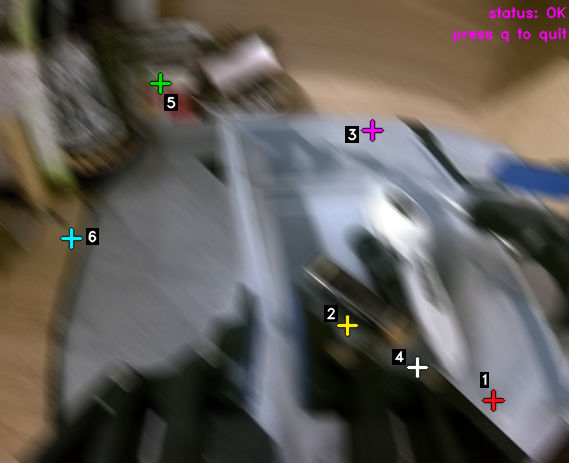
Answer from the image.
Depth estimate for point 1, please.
Estimated at 144 mm.

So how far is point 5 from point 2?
Close to 264 mm.

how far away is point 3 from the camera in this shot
211 mm from the camera.

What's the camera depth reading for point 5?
That's 231 mm.

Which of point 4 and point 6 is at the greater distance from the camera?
Looks like point 6.

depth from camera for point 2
178 mm from the camera.

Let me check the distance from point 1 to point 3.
Best guess: 235 mm.

